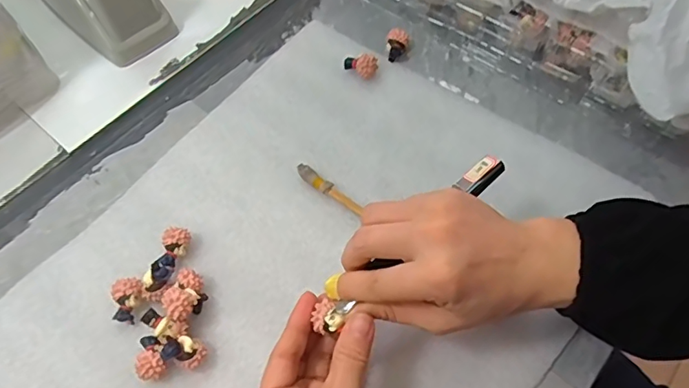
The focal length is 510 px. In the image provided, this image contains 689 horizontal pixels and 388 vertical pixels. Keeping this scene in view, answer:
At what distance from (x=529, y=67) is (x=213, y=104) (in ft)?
0.926

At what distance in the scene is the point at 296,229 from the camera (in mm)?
390

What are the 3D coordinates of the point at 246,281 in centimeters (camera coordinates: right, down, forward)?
(-7.1, 6.3, 36.9)

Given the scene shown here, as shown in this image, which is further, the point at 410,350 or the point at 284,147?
the point at 284,147

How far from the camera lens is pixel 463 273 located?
25.5 cm

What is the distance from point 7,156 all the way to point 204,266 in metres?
0.215

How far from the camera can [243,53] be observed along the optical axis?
0.496 metres

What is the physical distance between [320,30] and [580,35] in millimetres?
234

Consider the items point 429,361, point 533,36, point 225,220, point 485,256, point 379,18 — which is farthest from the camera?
point 379,18

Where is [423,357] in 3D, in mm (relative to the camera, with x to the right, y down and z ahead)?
(52, 108, 336)

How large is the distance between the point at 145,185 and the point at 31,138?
12.4 cm

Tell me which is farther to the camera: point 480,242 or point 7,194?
point 7,194

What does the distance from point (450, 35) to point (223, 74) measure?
0.220 m

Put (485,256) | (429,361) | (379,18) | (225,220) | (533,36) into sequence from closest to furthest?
(485,256) < (429,361) < (225,220) < (533,36) < (379,18)

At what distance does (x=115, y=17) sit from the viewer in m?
0.460

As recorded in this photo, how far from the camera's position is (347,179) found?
0.413m

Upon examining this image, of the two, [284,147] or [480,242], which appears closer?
[480,242]

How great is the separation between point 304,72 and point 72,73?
0.225m

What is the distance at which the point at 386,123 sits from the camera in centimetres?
44.1

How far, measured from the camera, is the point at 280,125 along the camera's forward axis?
0.441 m

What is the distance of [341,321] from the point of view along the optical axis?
29.8 cm

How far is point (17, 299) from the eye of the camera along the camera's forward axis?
36.6cm

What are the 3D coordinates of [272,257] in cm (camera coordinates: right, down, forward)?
(-5.3, 4.7, 37.8)
